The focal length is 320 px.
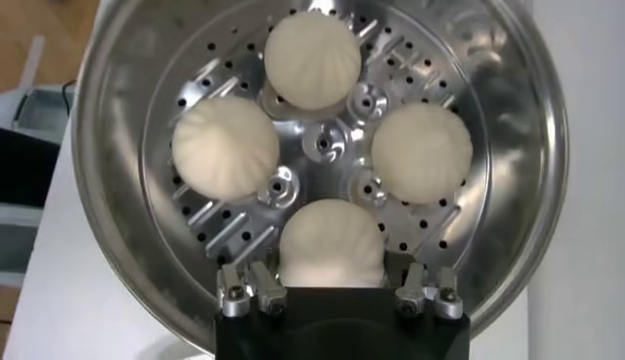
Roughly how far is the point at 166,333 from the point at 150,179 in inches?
8.57

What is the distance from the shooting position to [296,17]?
238mm

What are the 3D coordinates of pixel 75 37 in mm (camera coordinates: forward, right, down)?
(1214, -909, -551)

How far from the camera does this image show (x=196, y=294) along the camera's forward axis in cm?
23.2

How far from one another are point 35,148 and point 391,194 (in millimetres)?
909

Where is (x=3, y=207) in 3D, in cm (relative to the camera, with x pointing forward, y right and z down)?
(85.5, -83.1, 6.4)

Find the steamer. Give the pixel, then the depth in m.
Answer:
[107, 117], 0.198 m

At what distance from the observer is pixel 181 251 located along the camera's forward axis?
0.231 m

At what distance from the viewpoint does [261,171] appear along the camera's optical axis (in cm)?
22.8

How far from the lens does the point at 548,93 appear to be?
8.00 inches

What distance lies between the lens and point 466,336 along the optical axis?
0.140 metres

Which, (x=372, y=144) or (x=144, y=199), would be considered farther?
(x=372, y=144)

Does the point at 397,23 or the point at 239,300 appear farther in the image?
the point at 397,23

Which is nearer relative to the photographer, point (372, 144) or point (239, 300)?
point (239, 300)

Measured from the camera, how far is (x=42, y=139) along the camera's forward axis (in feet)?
2.679

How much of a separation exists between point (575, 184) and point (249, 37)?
410mm

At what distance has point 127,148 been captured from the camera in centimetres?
21.6

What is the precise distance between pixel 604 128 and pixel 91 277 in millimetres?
628
